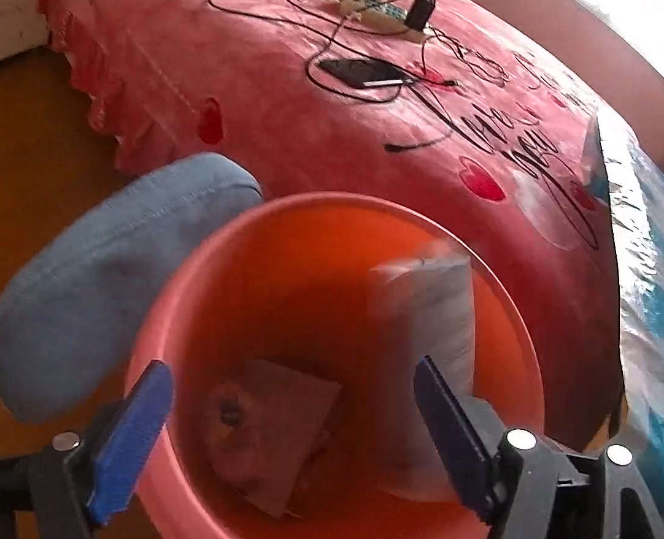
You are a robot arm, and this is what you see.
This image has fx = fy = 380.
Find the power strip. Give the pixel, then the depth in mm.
<378, 12>, 563 mm
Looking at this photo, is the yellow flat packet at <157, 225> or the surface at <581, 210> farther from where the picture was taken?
I can't see the yellow flat packet here.
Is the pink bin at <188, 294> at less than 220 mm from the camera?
yes
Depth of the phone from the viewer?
Its depth is about 399 mm.
